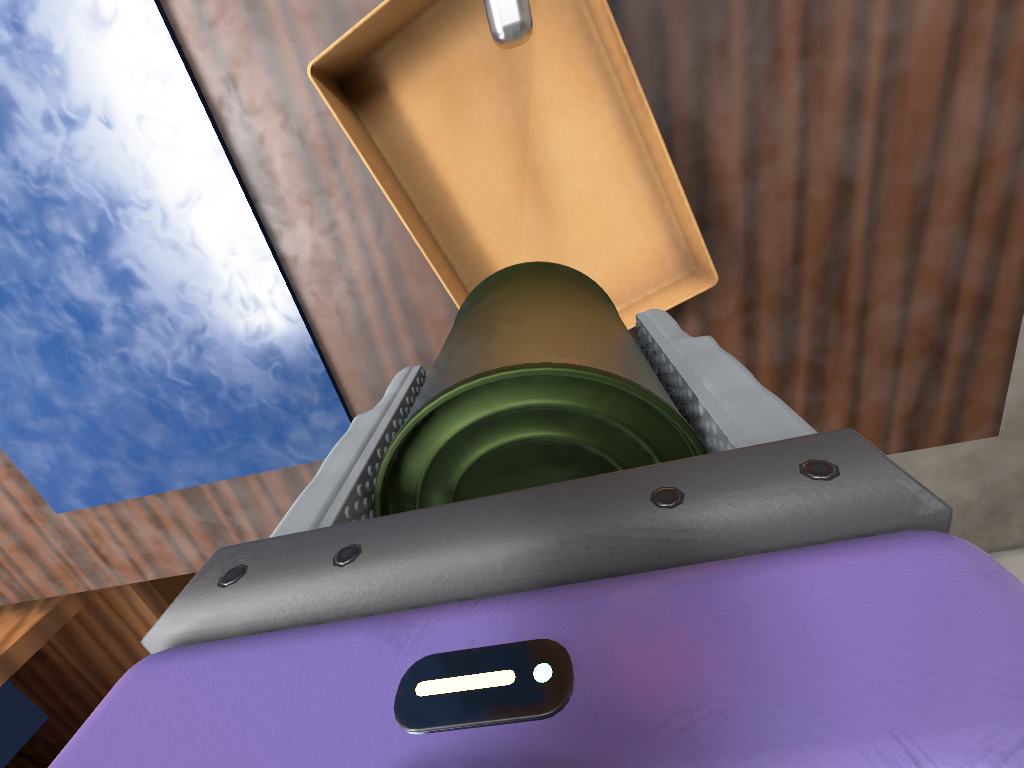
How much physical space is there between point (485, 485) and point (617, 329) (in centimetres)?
6.8

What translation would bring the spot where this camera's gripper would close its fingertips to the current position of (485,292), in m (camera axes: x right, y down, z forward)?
(-0.019, -0.031, 0.005)

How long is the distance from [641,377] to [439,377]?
5.2cm

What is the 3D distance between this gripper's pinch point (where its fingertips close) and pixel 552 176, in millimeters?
312

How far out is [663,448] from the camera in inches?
4.35

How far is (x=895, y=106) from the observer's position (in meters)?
0.398

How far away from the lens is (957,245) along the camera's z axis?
0.443 m

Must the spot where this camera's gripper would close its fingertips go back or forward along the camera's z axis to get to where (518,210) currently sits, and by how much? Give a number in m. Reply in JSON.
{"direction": "forward", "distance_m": 0.261}

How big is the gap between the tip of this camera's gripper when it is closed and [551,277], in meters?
0.038

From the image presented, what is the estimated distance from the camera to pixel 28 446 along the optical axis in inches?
23.36

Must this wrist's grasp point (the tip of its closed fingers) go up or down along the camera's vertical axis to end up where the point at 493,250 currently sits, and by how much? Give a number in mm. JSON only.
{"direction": "up", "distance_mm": 128}

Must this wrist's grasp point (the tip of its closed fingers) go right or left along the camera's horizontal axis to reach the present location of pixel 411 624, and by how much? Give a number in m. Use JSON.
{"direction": "left", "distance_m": 0.021}

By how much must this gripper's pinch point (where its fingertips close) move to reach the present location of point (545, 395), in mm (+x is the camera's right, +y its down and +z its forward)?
(0, 10, -80)

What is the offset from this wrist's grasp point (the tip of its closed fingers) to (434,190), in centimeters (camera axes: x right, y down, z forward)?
(-8.3, -18.0, 25.8)

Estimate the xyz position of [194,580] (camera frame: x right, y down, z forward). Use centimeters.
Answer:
(-5.4, 3.3, 7.8)

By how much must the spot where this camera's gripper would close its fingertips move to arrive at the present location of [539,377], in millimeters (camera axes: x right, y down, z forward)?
(-2, 6, -82)

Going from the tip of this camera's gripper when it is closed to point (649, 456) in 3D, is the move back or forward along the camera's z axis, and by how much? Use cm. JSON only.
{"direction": "back", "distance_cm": 7.4}

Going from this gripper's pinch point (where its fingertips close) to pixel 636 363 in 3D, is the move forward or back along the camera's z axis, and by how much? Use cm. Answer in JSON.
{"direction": "back", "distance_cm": 6.3}

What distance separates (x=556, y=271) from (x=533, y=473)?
113 mm

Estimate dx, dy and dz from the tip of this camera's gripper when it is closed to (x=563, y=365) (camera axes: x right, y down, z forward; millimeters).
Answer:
(3, 3, -86)
